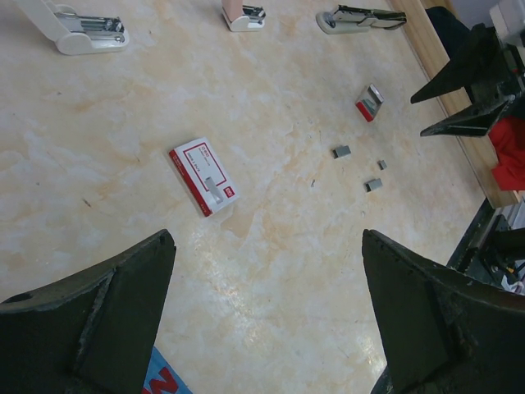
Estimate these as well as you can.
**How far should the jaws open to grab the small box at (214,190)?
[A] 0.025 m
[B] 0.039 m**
[B]

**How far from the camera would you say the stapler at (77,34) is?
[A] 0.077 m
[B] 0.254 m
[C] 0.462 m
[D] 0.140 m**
[B]

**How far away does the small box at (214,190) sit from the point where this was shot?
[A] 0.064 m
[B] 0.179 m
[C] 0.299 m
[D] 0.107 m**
[C]

